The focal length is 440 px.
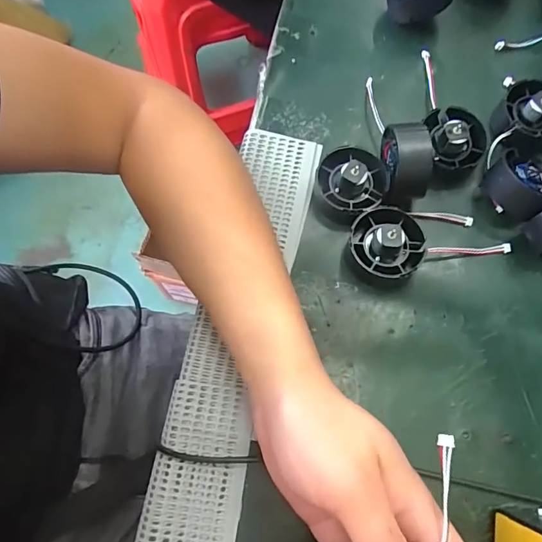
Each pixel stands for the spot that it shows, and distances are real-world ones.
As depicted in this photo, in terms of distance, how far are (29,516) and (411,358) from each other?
1.132ft

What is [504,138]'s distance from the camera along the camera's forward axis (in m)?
0.345

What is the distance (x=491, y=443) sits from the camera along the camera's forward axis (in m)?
0.282

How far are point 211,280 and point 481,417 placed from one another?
19.7 centimetres

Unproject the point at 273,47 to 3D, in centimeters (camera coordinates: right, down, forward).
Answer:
(0.2, -19.0, 37.8)

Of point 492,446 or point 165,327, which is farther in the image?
point 165,327

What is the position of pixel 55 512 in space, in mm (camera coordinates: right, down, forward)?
(-185, 207, 391)

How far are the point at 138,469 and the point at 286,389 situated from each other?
0.273 meters

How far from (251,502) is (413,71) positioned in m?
0.355

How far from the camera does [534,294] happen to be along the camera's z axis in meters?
0.316

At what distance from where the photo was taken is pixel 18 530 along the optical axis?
0.383 metres

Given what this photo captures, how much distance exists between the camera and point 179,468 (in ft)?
0.929

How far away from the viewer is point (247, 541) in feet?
0.887

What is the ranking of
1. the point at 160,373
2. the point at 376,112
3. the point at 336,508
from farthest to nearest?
the point at 160,373 → the point at 376,112 → the point at 336,508

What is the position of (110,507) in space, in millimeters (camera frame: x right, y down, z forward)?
(-143, 212, 406)

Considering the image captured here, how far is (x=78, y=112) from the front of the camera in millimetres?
289

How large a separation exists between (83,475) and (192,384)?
18.1cm

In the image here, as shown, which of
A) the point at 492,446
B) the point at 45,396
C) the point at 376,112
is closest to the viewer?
the point at 492,446

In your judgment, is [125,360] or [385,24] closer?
[385,24]

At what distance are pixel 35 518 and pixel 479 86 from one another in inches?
21.06

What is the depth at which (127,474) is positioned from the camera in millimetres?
410

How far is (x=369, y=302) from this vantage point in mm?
311

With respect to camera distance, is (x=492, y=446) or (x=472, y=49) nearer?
(x=492, y=446)
